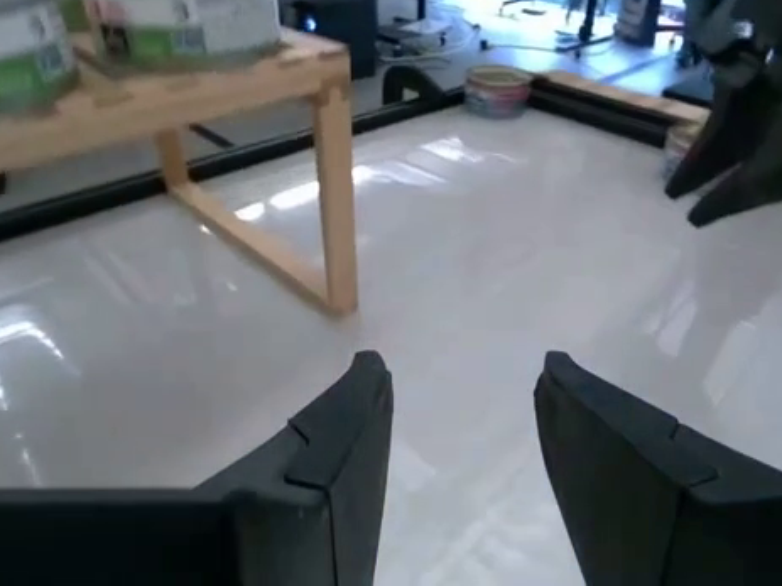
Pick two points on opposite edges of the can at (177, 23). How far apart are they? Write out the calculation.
True span ≈ 7.9 cm
Endpoints: (90, 23), (277, 23)
Span in pixels = 277 − 90 = 187 px
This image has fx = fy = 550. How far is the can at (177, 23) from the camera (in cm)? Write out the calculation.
Depth = focal length × true span / span in pixels = 550 × 7.9 / 187 = 23.2 cm
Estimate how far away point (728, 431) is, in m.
0.30
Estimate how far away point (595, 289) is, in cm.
40.5
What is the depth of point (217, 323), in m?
0.37
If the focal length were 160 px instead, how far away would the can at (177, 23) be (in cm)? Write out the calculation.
Depth = focal length × true span / span in pixels = 160 × 7.9 / 187 = 6.8 cm
